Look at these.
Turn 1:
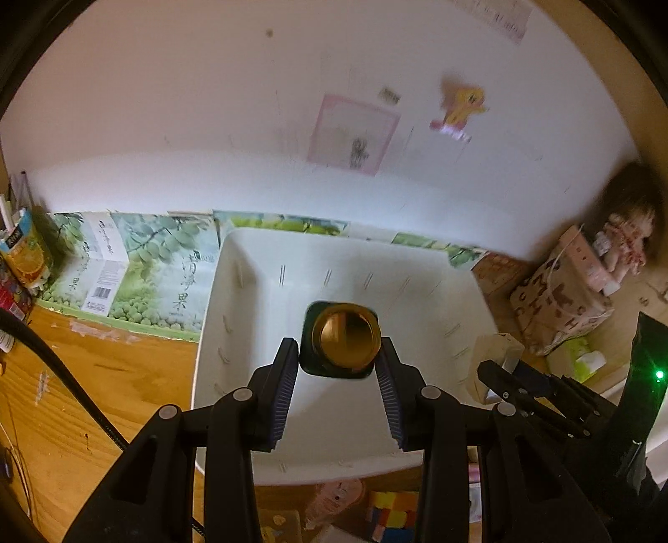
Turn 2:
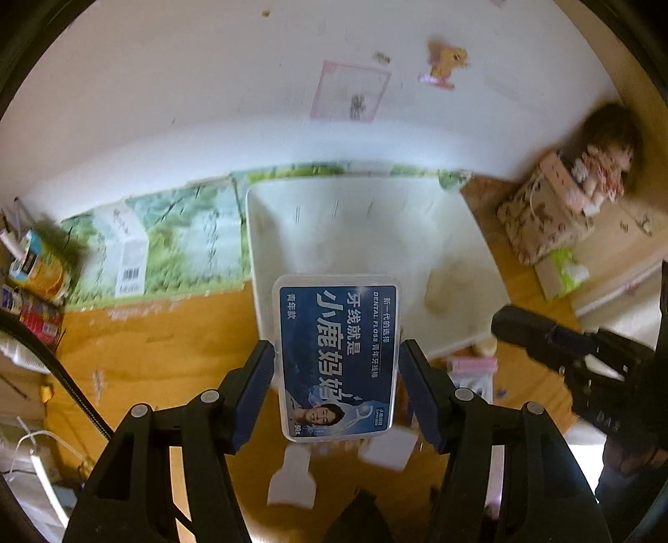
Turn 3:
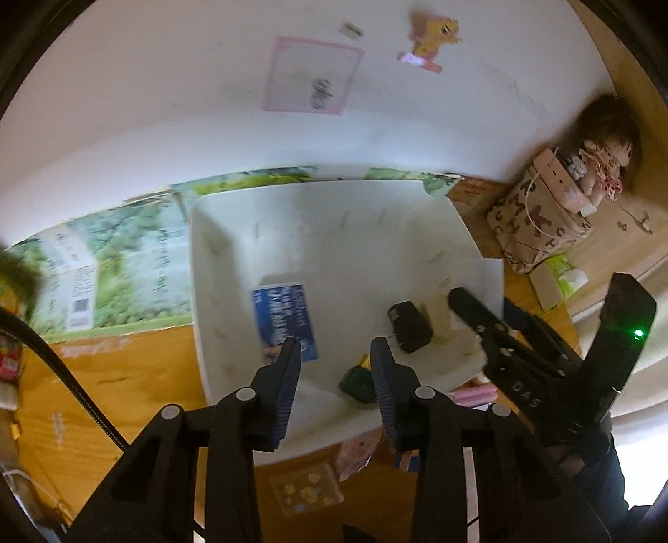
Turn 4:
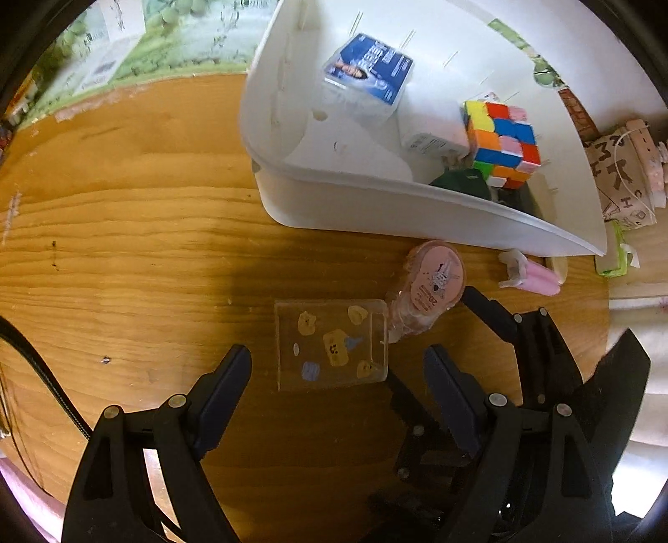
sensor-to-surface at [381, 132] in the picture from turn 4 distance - 0.171 meters
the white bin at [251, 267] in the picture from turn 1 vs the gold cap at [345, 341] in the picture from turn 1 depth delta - 0.207 meters
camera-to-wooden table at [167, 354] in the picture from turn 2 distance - 0.268 meters
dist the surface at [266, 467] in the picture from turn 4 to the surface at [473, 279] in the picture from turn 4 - 0.210 meters
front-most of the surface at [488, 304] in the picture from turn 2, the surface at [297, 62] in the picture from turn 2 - The surface at [297, 62] in the picture from turn 2
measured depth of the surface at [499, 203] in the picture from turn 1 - 0.272 meters
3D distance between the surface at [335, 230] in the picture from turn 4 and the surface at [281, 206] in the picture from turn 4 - 0.053 meters
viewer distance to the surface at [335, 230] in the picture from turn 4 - 0.159 meters
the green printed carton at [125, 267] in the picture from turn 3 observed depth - 0.252 meters
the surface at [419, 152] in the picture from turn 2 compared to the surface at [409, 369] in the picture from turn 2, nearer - The surface at [409, 369] in the picture from turn 2
